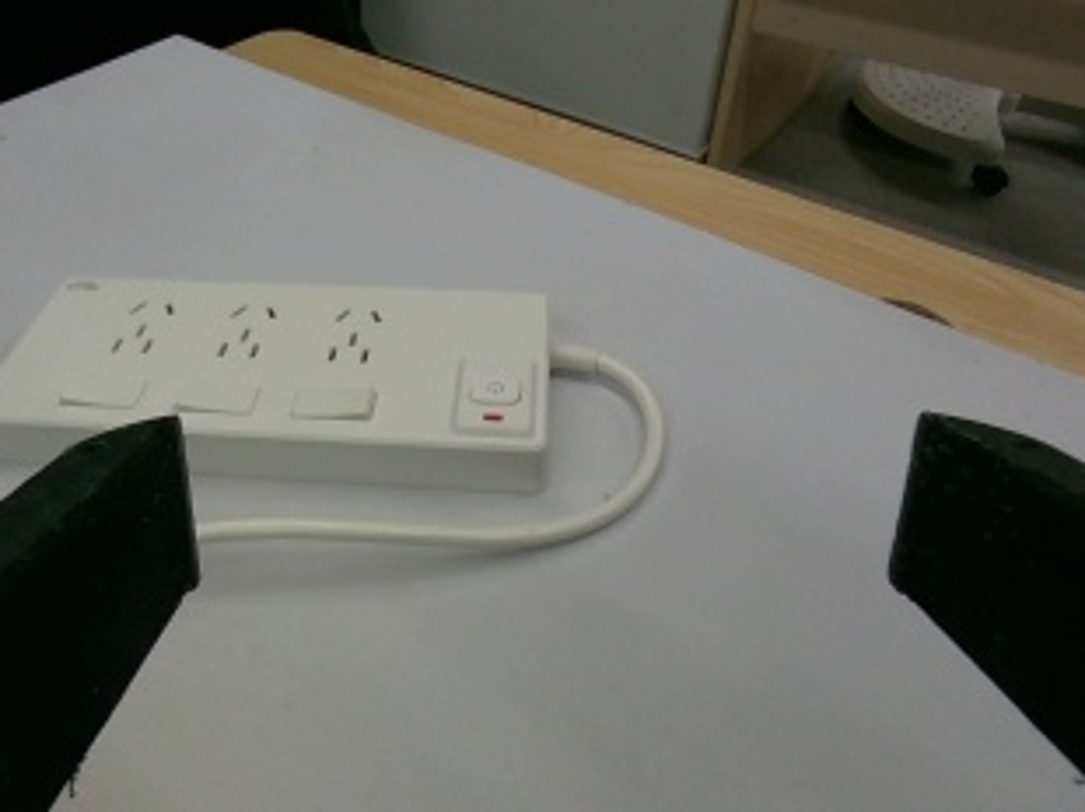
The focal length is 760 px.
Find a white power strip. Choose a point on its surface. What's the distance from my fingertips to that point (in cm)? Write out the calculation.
Where the fingertips would meet: at (534, 436), depth ≈ 11.2 cm
White power strip: at (344, 383), depth ≈ 28.3 cm
Ahead = object depth − fingertip depth = 28.3 − 11.2 = 17.1 cm
Right of the fingertips ≈ -5.7 cm
Down from the fingertips ≈ -1.0 cm
Straight-line distance = √(ahead² + right² + down²) = √(17.1² + (-5.7)² + (-1.0)²) = 18.1 cm
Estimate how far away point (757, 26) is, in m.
1.311
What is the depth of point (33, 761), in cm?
6.4
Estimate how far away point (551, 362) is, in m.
0.314
